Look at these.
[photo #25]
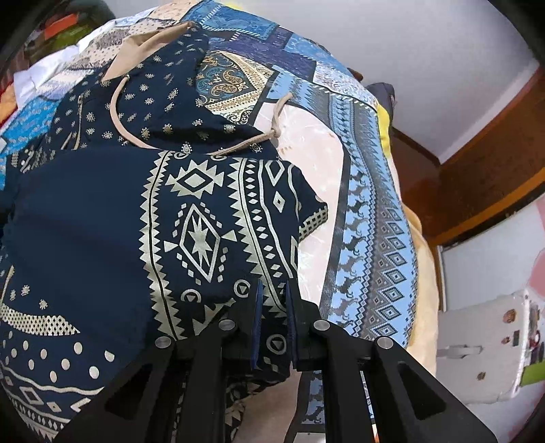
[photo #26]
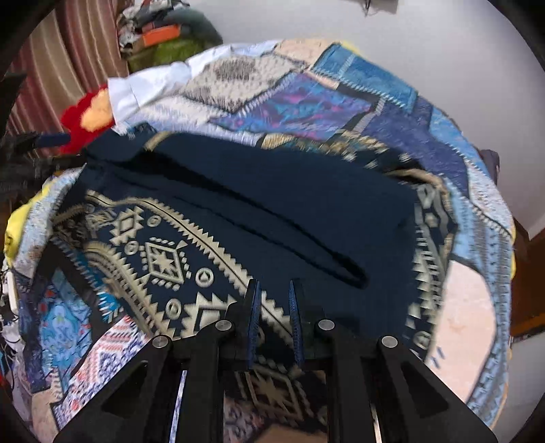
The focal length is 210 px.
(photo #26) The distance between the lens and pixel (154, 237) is 0.147 metres.
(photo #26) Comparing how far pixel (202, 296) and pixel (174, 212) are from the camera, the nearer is pixel (202, 296).
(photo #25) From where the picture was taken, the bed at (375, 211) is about 0.165 metres away.
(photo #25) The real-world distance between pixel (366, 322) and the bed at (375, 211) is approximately 0.091 metres.
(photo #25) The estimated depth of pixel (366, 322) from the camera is 0.131 metres.
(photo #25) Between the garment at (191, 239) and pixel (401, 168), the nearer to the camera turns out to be the garment at (191, 239).
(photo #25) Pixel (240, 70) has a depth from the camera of 0.195 metres.
